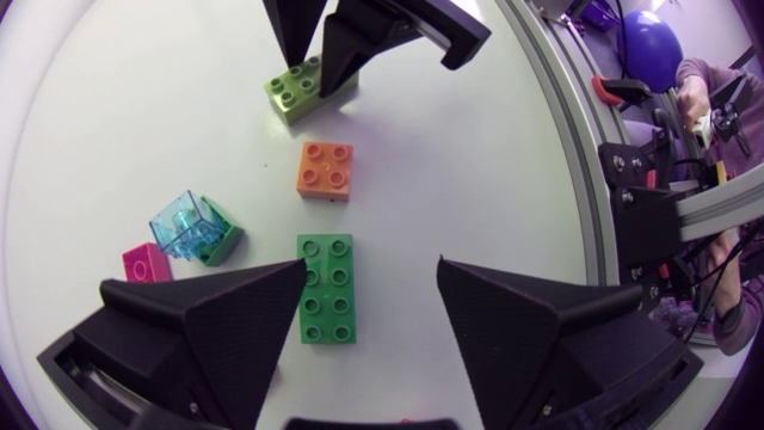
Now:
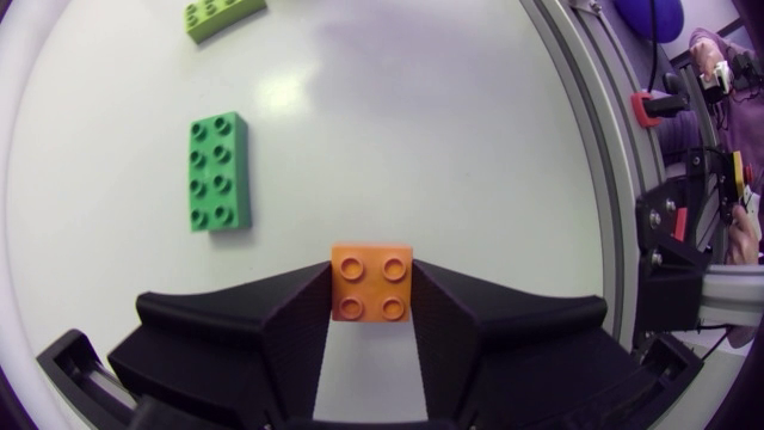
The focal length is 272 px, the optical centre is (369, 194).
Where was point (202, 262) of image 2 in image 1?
[231, 148]
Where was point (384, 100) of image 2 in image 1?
[396, 60]
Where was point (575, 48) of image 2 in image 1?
[542, 43]
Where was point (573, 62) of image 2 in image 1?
[542, 55]
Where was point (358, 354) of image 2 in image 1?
[352, 240]
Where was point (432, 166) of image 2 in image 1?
[426, 103]
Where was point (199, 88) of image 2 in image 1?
[260, 37]
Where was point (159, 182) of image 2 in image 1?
[210, 92]
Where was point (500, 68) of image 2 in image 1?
[483, 55]
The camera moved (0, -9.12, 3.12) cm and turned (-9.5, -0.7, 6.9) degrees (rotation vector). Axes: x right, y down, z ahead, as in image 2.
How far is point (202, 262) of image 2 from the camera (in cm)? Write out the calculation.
Match in image 1: (231, 148)
Lens distortion: too large to triangulate
Depth ≈ 14.0 cm
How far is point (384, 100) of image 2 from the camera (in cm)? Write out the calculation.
Match in image 1: (396, 60)
Lens distortion: too large to triangulate
Depth ≈ 15.5 cm
